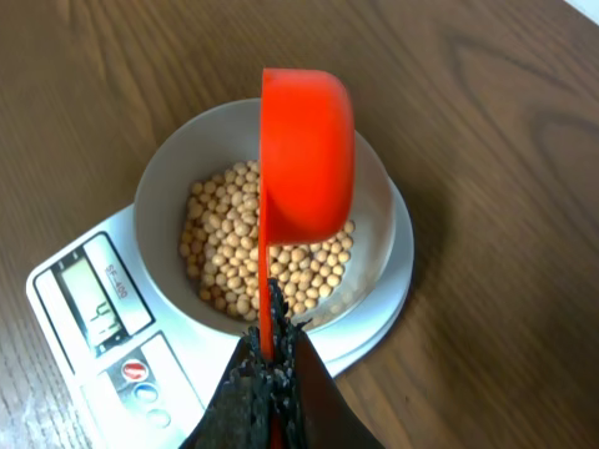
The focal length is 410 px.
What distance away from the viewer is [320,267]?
0.214 metres

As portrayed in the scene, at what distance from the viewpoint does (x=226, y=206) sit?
0.710 feet

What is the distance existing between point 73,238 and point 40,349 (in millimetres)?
73

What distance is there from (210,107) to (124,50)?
0.095 meters

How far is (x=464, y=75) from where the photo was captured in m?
0.321

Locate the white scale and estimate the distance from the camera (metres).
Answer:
(66, 311), 0.227 metres

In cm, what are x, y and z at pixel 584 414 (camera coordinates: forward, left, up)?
(24.0, -15.7, -10.6)

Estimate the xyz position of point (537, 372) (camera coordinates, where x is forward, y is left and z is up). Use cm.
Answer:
(24.6, -13.6, -8.5)

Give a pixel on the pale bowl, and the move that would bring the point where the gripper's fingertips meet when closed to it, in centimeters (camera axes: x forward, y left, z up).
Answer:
[160,187], offset (10.2, 6.1, 5.3)

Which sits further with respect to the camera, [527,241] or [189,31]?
[189,31]

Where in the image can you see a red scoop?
[306,149]

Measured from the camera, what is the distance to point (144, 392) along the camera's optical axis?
0.212 meters

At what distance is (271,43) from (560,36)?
23.0cm

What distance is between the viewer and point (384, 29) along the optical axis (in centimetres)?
33.5

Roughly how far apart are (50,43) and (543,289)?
0.410 meters

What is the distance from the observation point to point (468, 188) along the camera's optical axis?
0.286 meters

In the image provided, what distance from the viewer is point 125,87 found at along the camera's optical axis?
0.305 metres

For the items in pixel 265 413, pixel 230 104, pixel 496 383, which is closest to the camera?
pixel 265 413

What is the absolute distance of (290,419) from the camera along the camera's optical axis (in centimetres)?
6.4

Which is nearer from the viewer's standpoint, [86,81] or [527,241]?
[527,241]
